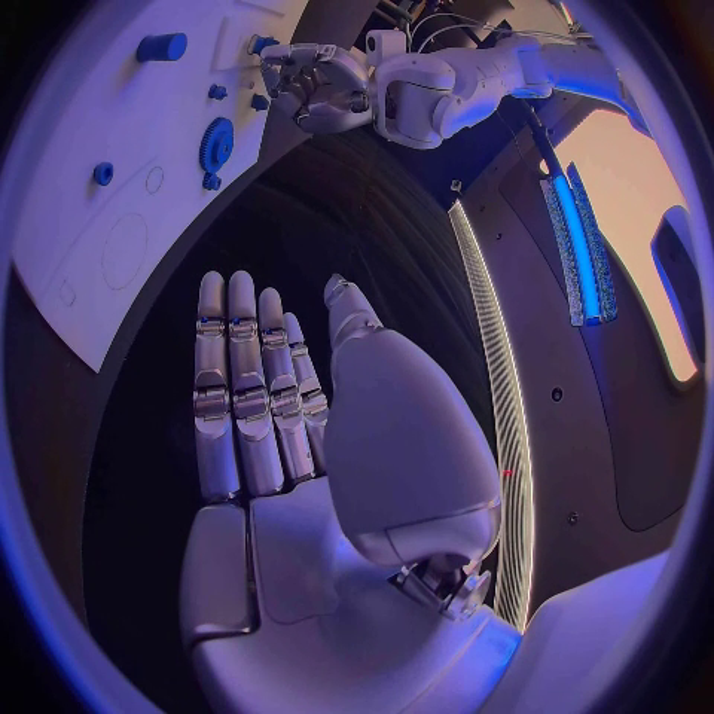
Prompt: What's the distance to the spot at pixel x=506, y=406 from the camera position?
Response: 113.0 centimetres

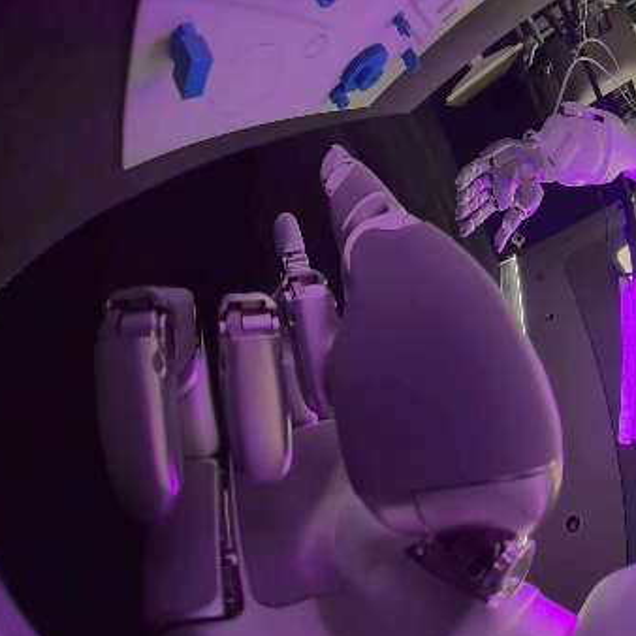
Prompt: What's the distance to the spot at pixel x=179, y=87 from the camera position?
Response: 9.2 centimetres

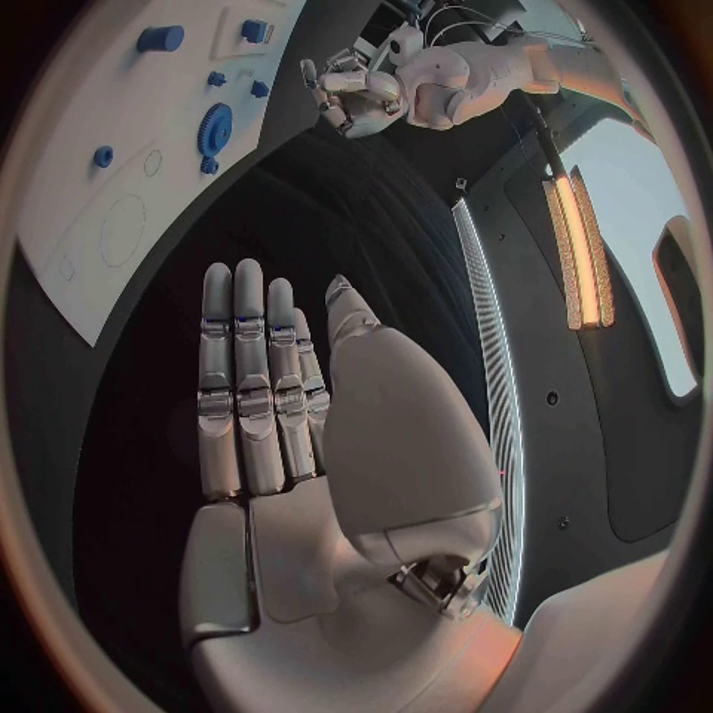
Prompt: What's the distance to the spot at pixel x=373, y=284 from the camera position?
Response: 78.5 centimetres

